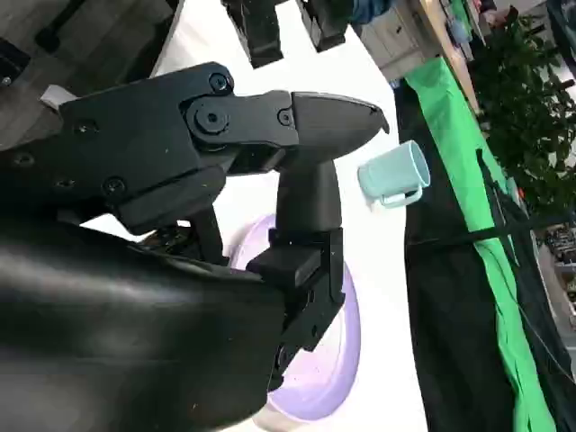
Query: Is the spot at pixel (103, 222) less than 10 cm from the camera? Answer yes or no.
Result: No.
